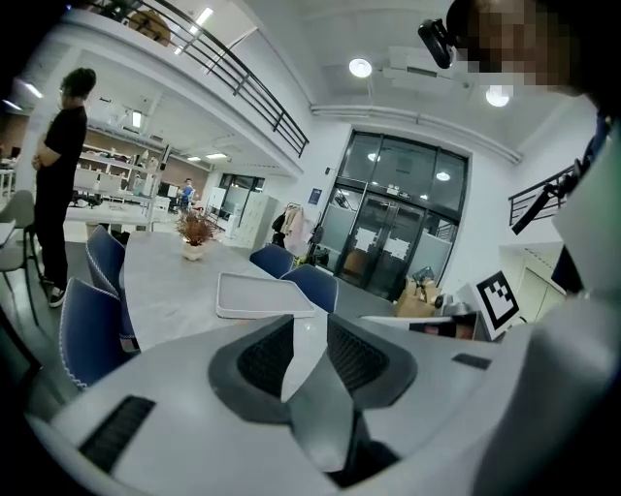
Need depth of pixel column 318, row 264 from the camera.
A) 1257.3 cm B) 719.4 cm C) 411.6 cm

C) 411.6 cm

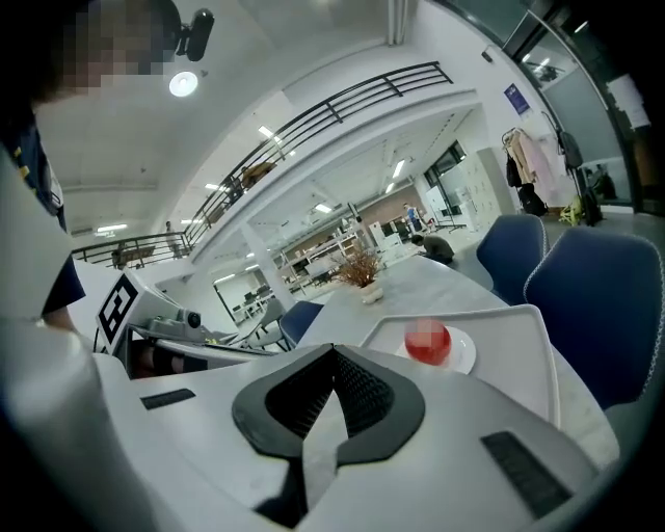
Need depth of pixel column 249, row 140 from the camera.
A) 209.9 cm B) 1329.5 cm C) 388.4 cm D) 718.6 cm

C) 388.4 cm

